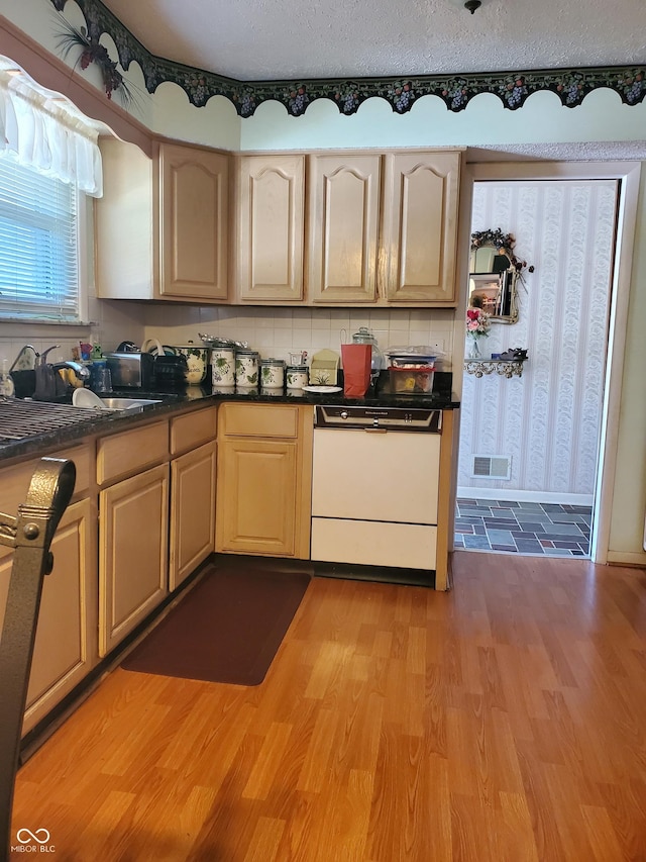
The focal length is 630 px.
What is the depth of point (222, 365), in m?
3.336
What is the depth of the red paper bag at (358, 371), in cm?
311.5
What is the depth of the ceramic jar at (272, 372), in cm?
329.9
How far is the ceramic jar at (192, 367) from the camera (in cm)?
336.1
